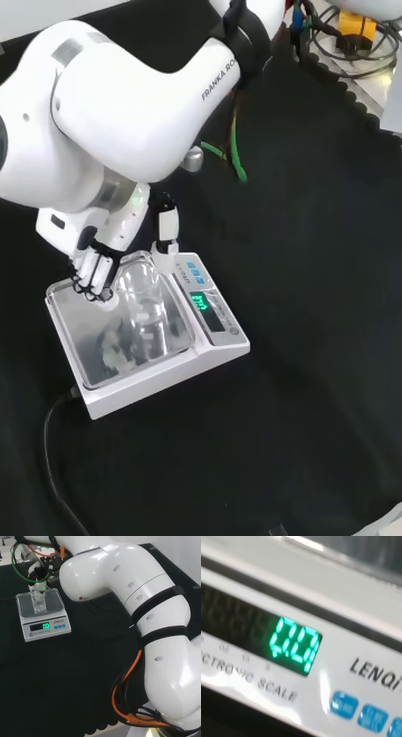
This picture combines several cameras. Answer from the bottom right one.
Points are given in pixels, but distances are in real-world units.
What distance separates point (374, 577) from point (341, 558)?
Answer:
roughly 0.7 in
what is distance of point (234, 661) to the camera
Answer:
Around 9.3 in.
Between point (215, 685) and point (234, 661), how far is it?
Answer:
Roughly 0.7 in in a straight line.
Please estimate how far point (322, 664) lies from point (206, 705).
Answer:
Around 3.2 in.
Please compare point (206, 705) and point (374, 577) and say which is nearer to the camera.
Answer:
Point (374, 577), I think.
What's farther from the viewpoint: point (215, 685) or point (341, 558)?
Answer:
Point (215, 685) is deeper.
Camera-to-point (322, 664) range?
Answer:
About 8.8 in.
